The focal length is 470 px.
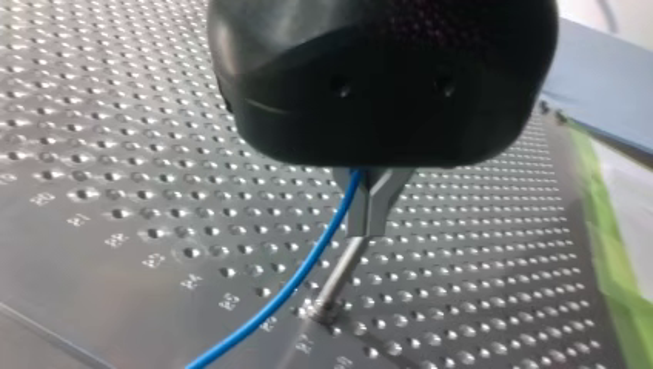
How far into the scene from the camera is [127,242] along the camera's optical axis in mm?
222

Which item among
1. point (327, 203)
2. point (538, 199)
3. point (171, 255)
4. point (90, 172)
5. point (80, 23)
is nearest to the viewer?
point (171, 255)

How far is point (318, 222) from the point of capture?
0.957 feet

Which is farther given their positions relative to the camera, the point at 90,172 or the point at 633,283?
the point at 633,283

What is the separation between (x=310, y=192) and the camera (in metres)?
0.312

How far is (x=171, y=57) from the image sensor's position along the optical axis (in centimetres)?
37.9

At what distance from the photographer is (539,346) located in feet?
0.927

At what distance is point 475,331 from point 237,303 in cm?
13.9

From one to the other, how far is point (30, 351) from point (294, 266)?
124 mm

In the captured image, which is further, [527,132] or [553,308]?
[527,132]

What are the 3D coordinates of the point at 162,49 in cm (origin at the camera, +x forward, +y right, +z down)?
(38.4, -13.8, -12.2)

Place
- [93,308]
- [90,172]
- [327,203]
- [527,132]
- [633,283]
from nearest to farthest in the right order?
[93,308] < [90,172] < [327,203] < [633,283] < [527,132]

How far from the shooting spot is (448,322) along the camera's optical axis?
0.267 meters

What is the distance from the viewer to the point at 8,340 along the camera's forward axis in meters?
0.167

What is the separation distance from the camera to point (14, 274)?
18.7 centimetres

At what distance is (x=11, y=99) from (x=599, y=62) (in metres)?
1.081

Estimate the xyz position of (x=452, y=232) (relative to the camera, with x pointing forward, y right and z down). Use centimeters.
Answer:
(34.4, 8.8, 2.5)

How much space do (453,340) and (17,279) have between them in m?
0.209

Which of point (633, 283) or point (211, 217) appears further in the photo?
point (633, 283)

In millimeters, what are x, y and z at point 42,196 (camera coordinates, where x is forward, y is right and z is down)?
(223, -137, -1)

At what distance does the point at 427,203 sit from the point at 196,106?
0.187 metres

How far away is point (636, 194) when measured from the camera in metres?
0.601

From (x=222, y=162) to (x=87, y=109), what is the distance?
0.281 feet
